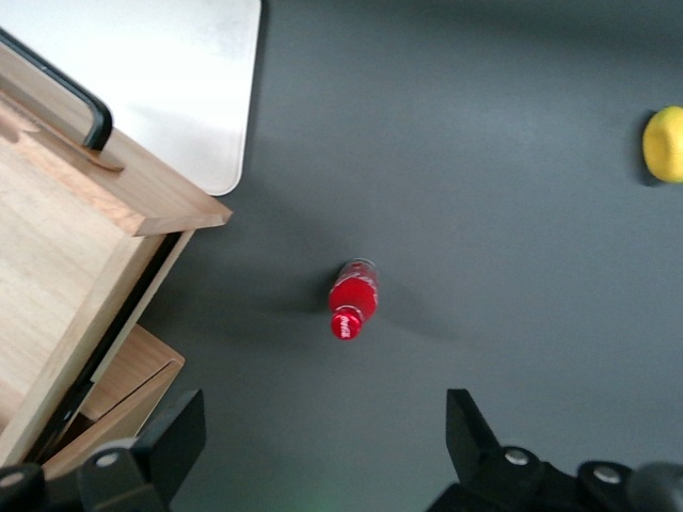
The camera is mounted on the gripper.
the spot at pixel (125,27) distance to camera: 0.523 metres
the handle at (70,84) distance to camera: 0.271 metres
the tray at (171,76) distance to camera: 0.529 metres
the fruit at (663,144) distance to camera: 0.461 metres
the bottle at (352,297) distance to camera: 0.414 metres
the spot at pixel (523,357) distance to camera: 0.559 metres
